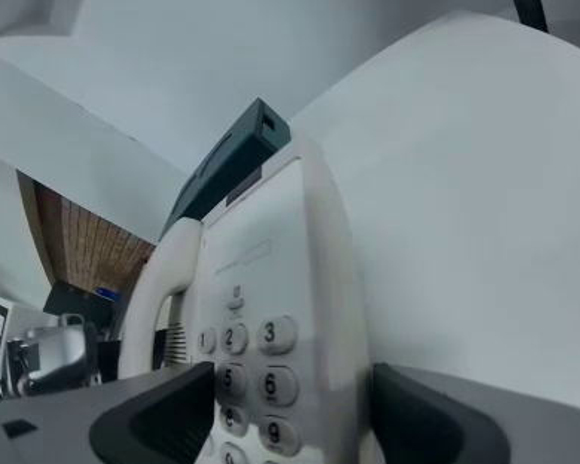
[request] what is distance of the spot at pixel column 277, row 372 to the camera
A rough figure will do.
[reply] Its depth is about 7 cm.
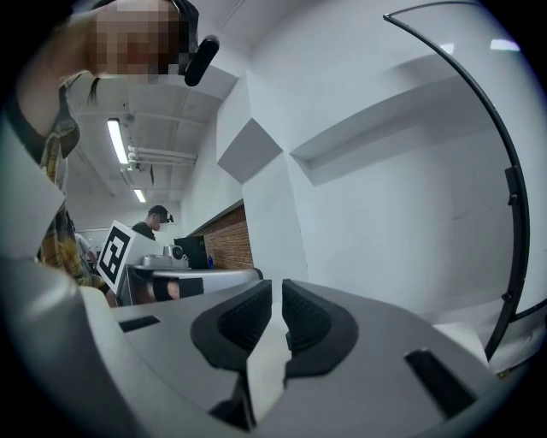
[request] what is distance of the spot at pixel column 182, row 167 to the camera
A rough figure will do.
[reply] Its depth is about 255 cm.
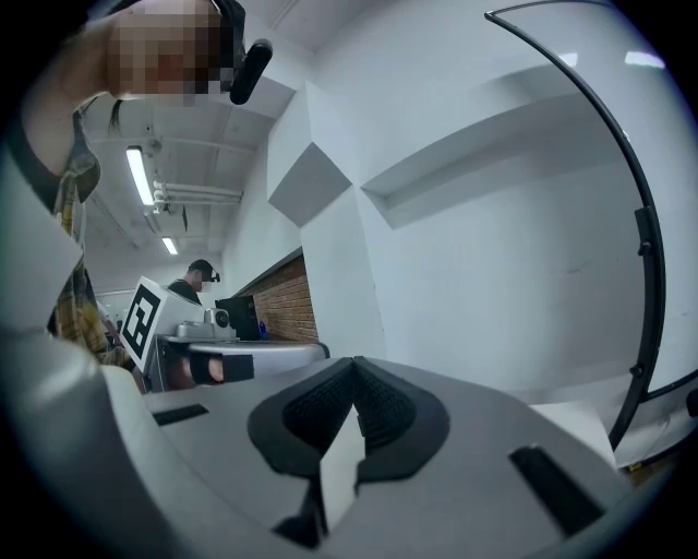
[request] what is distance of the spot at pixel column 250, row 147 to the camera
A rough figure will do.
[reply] Its depth is about 152 cm.
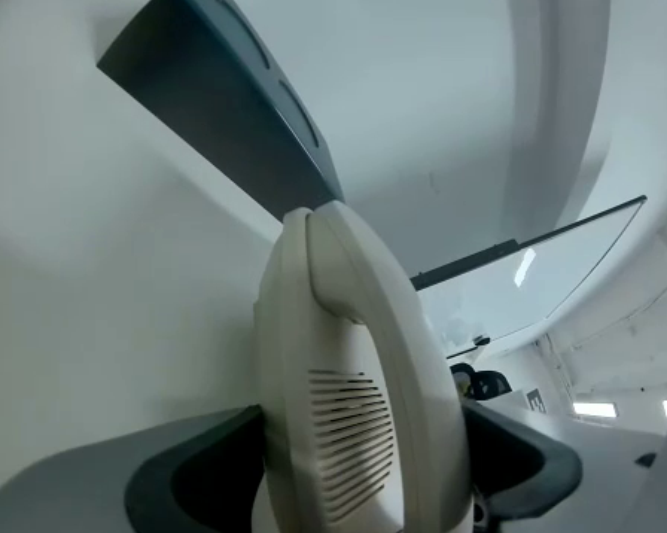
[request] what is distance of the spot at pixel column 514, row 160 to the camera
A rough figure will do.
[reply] Its depth is about 56 cm.
